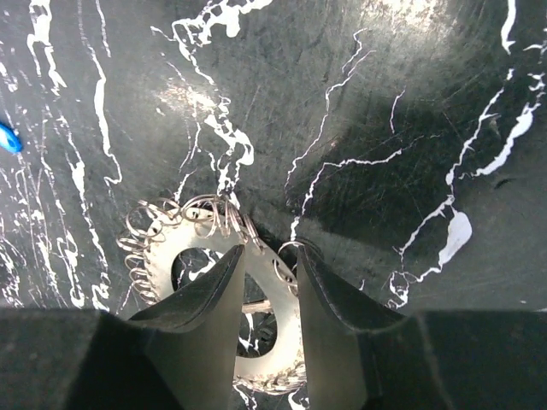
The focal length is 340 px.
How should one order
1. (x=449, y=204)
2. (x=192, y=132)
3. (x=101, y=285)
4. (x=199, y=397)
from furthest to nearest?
(x=101, y=285) → (x=192, y=132) → (x=449, y=204) → (x=199, y=397)

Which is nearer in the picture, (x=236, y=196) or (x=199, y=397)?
(x=199, y=397)

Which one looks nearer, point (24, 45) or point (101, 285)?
point (24, 45)

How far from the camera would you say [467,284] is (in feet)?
0.462

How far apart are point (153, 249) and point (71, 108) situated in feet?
0.342

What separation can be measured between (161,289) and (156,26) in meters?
0.175

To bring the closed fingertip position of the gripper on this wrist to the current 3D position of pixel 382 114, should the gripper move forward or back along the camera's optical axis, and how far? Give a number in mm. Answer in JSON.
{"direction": "back", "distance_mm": 24}

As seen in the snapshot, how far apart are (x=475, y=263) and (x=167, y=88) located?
16.1 cm

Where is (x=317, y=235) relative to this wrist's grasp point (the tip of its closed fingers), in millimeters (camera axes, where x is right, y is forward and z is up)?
(23, 16, 6)

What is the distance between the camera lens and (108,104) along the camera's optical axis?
19.2cm

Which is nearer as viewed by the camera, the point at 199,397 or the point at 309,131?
the point at 199,397

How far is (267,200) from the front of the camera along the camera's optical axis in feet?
0.556

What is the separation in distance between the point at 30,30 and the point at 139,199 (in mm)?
115

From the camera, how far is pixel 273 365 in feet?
0.724

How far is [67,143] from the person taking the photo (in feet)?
0.754

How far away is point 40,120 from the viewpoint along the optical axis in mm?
231

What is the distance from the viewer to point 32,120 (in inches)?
9.27

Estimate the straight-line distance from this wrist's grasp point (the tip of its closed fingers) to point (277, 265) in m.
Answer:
0.032

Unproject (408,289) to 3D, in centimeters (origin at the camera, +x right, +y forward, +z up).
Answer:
(6.2, 15.5, -3.8)

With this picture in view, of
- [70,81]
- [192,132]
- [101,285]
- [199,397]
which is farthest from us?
[101,285]

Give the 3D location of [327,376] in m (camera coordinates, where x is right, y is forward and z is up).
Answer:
(0.011, 0.070, -0.035)

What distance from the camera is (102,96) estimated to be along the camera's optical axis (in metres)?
0.191

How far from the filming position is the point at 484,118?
0.111 meters

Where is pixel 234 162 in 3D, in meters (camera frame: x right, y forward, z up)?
(-0.020, 0.168, 0.023)

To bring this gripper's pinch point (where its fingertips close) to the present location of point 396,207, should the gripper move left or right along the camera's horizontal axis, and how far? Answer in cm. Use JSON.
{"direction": "right", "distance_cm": 5.3}

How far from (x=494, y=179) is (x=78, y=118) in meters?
0.228
